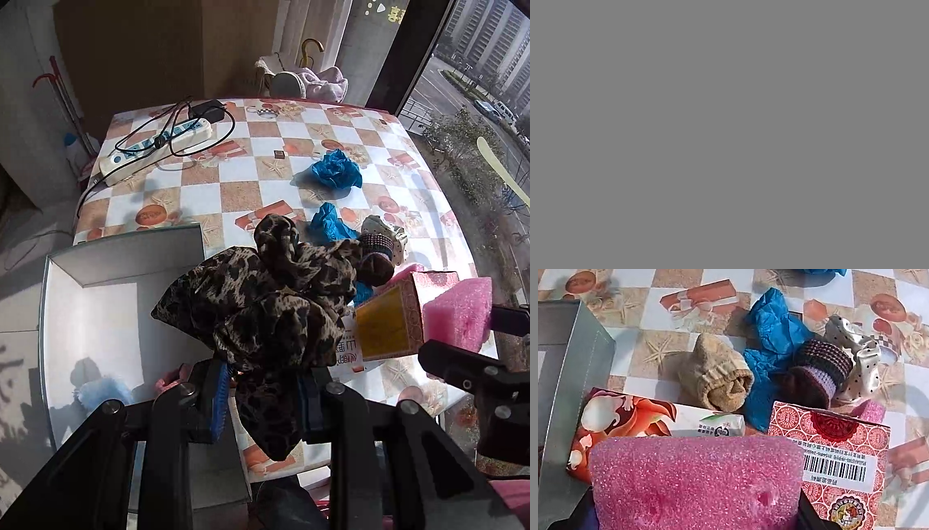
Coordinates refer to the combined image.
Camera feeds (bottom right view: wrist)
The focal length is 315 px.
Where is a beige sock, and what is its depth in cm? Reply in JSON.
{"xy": [718, 377], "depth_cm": 28.0}
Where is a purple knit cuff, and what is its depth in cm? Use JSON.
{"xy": [819, 372], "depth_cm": 26.7}
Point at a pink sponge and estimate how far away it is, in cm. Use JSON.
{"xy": [694, 502], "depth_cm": 9.7}
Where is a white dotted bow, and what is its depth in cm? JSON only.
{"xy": [857, 362], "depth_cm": 26.6}
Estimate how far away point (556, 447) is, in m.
0.262
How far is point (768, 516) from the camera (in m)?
0.096
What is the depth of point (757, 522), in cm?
9.7
